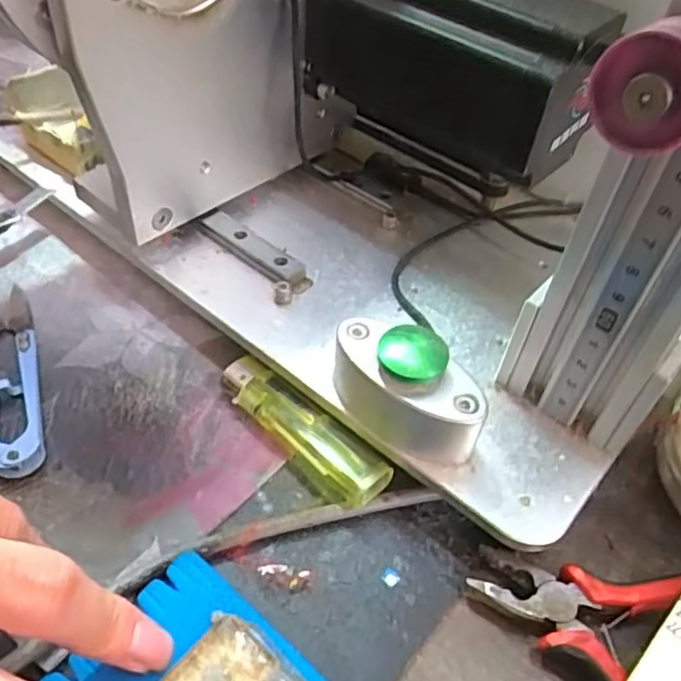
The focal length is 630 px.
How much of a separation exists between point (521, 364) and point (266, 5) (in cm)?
17.3

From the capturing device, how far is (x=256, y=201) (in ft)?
1.015

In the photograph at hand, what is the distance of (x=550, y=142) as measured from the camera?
0.241 m

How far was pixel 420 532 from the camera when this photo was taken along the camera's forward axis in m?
0.220

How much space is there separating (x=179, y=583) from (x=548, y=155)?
0.204 m

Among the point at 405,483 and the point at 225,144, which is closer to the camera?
the point at 405,483

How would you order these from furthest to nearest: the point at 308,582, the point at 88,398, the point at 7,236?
1. the point at 7,236
2. the point at 88,398
3. the point at 308,582

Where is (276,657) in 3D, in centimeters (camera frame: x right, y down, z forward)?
(-1.8, 8.8, 17.6)

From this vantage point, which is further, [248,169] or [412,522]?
[248,169]

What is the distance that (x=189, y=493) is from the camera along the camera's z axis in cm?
22.5

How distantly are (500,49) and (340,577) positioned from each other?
190mm

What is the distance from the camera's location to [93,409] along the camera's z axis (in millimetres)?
246

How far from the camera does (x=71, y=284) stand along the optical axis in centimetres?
29.2

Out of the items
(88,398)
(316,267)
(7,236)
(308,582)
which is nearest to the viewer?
(308,582)

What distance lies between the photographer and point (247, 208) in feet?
1.005

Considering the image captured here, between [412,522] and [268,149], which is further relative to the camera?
[268,149]

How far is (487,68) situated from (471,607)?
187 mm

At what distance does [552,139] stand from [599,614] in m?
0.168

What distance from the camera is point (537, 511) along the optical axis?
0.669 ft

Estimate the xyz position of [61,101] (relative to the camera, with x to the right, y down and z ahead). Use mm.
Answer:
(-141, -121, 319)

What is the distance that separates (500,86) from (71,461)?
0.207m

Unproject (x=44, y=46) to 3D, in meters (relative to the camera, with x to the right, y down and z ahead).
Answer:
(-0.096, -0.096, 0.206)

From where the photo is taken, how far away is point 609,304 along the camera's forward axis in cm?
19.0
